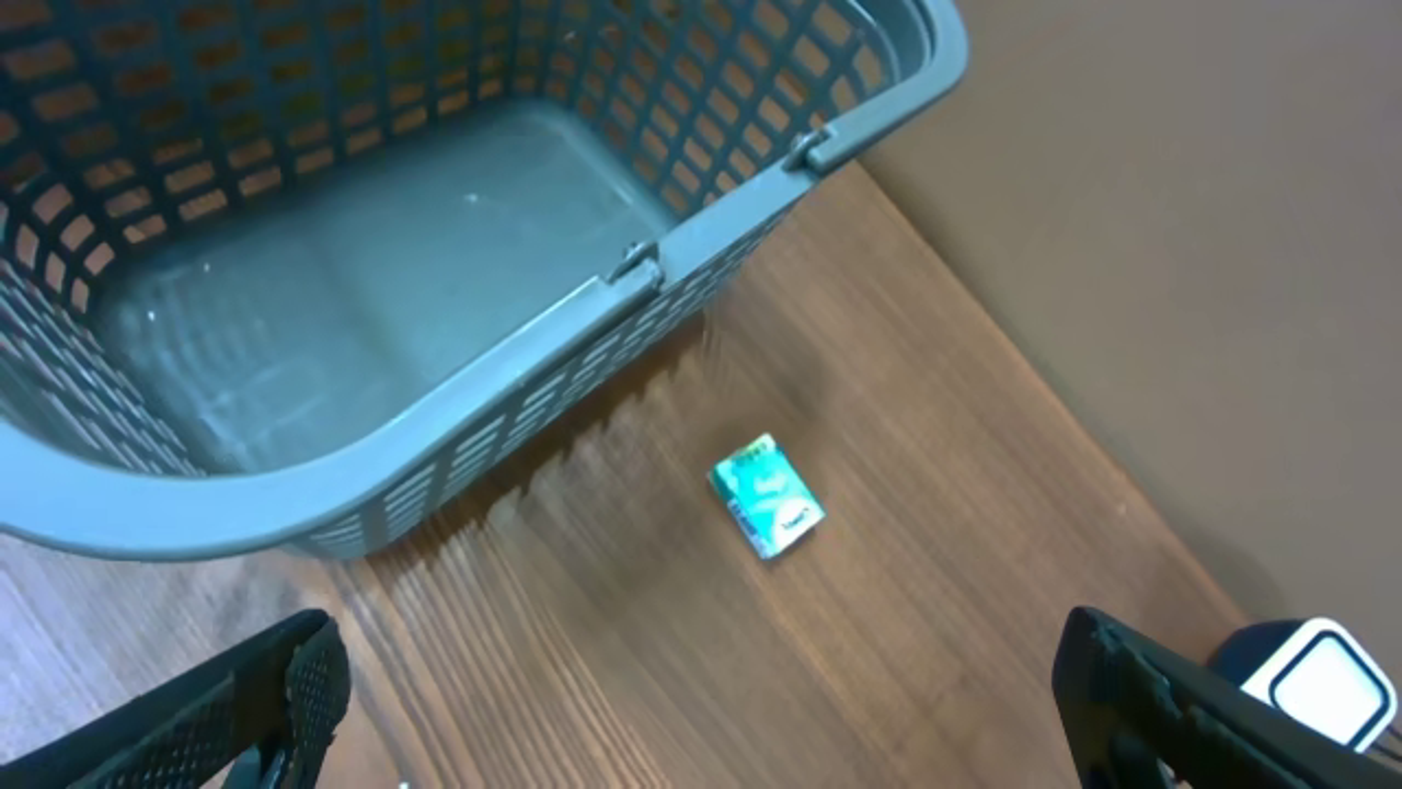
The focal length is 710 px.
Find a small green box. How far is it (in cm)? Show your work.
Pixel: (765, 498)
Edges: (734, 453), (797, 540)
Span in pixels = sqrt((797 - 734)^2 + (540 - 453)^2) = 107 px
Physical span ≈ 7.4 cm
Distance = focal length * physical span / span in pixels = 710 * 7.4 / 107 = 49.1 cm
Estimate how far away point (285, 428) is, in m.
0.418
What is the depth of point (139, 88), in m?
0.350
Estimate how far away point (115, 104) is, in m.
0.347
